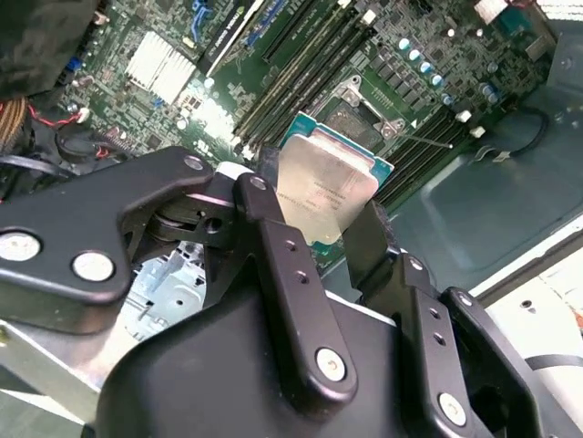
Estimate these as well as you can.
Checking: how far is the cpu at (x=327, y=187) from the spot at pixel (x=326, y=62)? around 0.186 m
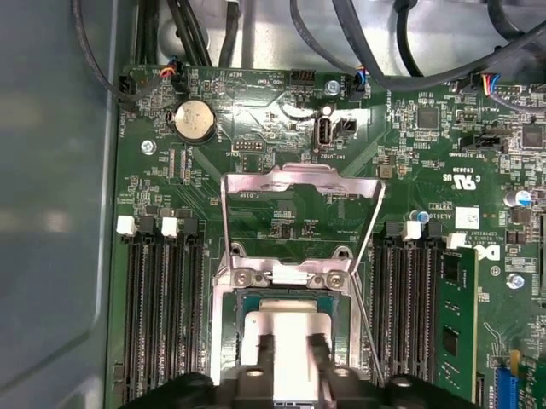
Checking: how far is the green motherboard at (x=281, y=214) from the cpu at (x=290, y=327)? around 0.056 m
